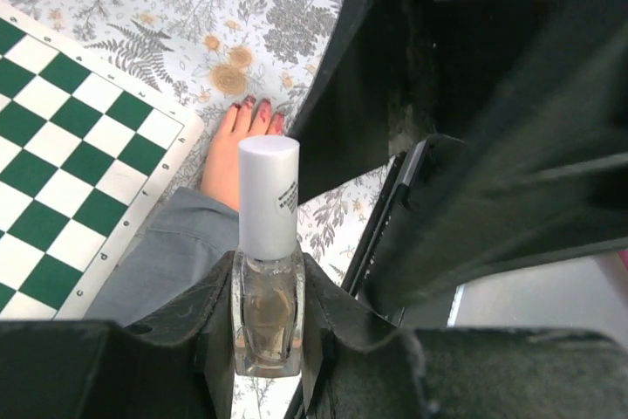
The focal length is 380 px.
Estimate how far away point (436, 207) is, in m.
0.075
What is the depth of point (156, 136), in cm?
40.1
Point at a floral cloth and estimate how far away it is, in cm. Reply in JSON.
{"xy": [214, 51], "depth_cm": 46.3}
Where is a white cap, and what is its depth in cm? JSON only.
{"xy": [268, 152], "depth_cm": 8.9}
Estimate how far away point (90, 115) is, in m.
0.384
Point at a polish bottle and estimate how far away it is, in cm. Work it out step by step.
Pixel: (268, 272)
Opposite edges: (235, 256), (302, 256)
Apparent span = 302 - 235 = 67 px
True span ≈ 1.9 cm
Distance from the camera = focal length × true span / apparent span = 380 × 1.9 / 67 = 10.8 cm
